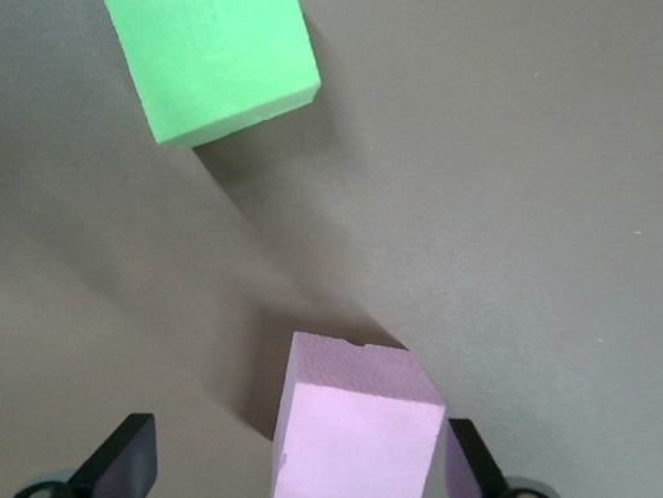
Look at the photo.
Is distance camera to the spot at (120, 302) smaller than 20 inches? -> yes
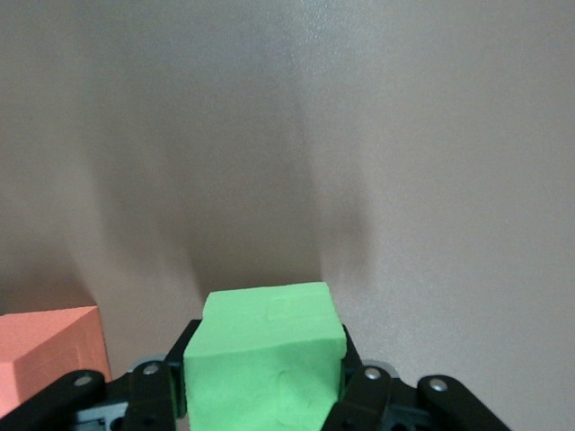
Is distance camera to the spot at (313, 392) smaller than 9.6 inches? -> yes
